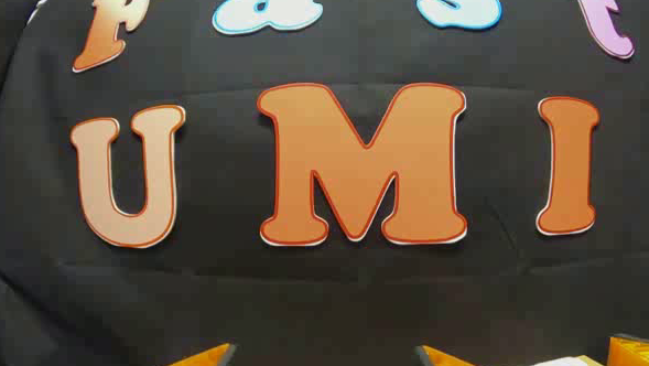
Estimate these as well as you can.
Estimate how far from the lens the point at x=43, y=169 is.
~72.6 cm
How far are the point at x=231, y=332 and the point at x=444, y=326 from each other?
~45.1 cm
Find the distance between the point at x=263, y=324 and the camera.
~66.7 cm
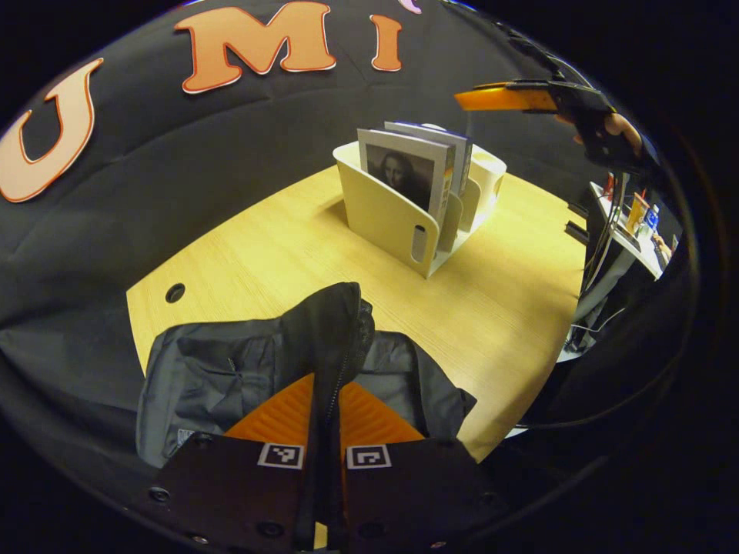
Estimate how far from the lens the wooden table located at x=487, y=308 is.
~40.0 cm
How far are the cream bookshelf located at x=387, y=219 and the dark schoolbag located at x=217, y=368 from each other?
~37.5 cm
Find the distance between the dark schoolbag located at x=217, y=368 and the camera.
~26.1 cm
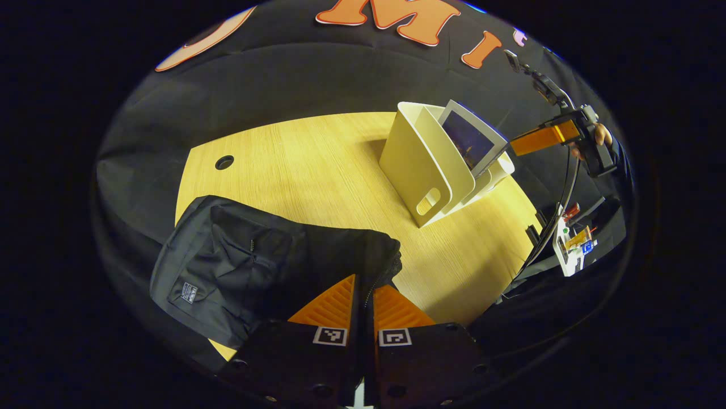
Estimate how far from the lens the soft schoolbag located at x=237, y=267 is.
~24.4 cm
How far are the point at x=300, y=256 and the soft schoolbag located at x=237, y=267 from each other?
~11.9 cm
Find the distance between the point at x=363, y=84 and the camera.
~45.5 cm
